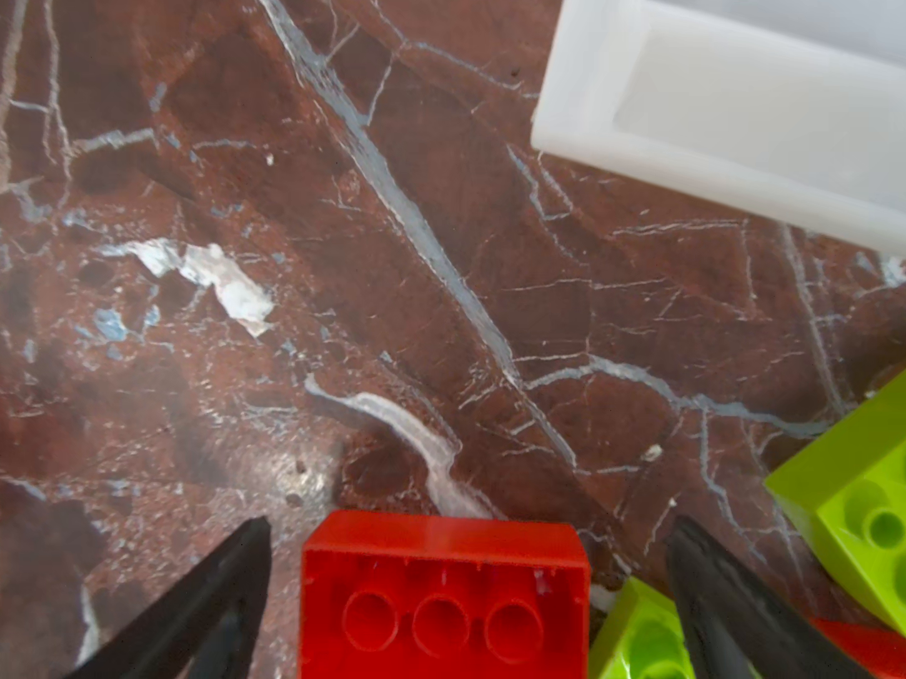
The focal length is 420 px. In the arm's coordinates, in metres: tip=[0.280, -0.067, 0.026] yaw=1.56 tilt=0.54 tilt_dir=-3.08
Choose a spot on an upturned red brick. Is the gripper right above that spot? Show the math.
Upturned red brick: pixel (444, 594)
Going straight down, the gripper lands at: (463, 540)
Error right in the picture ≈ -0.005 m
Error up in the picture ≈ -0.010 m
Picture right, in the arm's axes = (cos(yaw), sin(yaw)) = (cos(1.56), sin(1.56)) = (0.011, 1.000)
Picture up, in the arm's axes = (-sin(yaw), cos(yaw)) = (-1.000, 0.011)
Move = error right × picture right + error up × picture up = -0.005 × (0.011, 1.000) + (-0.010) × (-1.000, 0.011) = (0.010, -0.005) m
Target = tip + move = (0.280, -0.067) + (0.010, -0.005) = (0.290, -0.072) m
Distance to move = √(0.010² + (-0.005)²) = 0.011 m
Lined up (within 0.02 m)? 0.011 < 0.02, so yes
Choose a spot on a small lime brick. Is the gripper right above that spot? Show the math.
Small lime brick: pixel (638, 636)
Going straight down, the gripper lands at: (463, 540)
Error right in the picture ≈ 0.041 m
Error up in the picture ≈ -0.024 m
Picture right, in the arm's axes = (cos(yaw), sin(yaw)) = (cos(1.56), sin(1.56)) = (0.011, 1.000)
Picture up, in the arm's axes = (-sin(yaw), cos(yaw)) = (-1.000, 0.011)
Move = error right × picture right + error up × picture up = 0.041 × (0.011, 1.000) + (-0.024) × (-1.000, 0.011) = (0.024, 0.041) m
Target = tip + move = (0.280, -0.067) + (0.024, 0.041) = (0.304, -0.026) m
Distance to move = √(0.024² + 0.041²) = 0.048 m
Lined up (within 0.02 m)? 0.048 ≥ 0.02, so no
